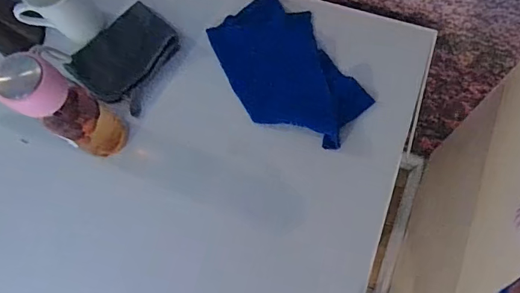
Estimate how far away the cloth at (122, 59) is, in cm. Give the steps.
Endpoints: (152, 9), (97, 98)
Physical size ≈ 16.1 cm
Size in the image = sqrt((152 - 97)^2 + (98 - 9)^2) = 105 px
Focal length ≈ 430 px
Distance = focal length * physical size / size in the image = 430 * 16.1 / 105 = 65.9 cm
